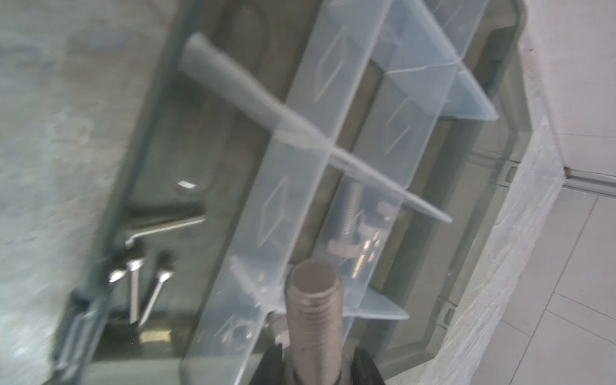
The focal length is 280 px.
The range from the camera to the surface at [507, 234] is 44cm.
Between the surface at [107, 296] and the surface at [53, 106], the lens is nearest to the surface at [53, 106].
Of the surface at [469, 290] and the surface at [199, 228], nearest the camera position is the surface at [199, 228].
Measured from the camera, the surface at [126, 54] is 12cm away.
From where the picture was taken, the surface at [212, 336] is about 15cm away.
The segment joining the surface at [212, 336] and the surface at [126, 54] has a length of 13cm.
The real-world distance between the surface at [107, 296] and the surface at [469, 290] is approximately 43cm.
